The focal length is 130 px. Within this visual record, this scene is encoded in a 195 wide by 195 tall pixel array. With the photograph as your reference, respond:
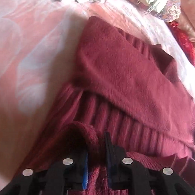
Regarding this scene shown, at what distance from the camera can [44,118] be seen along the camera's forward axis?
149 mm

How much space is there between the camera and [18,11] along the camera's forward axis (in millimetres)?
170

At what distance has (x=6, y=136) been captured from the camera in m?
0.118

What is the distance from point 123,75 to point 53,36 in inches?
5.23

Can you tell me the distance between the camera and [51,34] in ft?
0.632

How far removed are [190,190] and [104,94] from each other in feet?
0.494

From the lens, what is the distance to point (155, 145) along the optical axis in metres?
0.214

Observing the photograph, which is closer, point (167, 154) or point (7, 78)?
point (7, 78)

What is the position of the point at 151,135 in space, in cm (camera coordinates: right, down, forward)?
(9.6, 6.7, 21.3)

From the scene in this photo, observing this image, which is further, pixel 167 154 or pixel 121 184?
pixel 167 154

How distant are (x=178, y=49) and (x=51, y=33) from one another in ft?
1.996

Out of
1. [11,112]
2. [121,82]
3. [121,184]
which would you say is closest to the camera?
[121,184]

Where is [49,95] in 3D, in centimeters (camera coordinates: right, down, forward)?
(-6.1, -0.3, 16.2)

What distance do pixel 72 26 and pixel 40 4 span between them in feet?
0.297

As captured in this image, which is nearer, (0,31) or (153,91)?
(0,31)

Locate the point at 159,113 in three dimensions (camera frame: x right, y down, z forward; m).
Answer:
(0.117, 0.030, 0.229)

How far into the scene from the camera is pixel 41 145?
124 millimetres

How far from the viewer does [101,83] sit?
180 millimetres

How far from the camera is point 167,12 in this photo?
1.168ft

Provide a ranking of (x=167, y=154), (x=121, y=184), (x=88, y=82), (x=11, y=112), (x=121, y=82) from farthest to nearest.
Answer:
1. (x=167, y=154)
2. (x=121, y=82)
3. (x=88, y=82)
4. (x=11, y=112)
5. (x=121, y=184)

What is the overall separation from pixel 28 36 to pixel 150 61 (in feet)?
0.820

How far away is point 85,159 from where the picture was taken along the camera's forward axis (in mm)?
77

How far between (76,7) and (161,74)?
25.2 centimetres
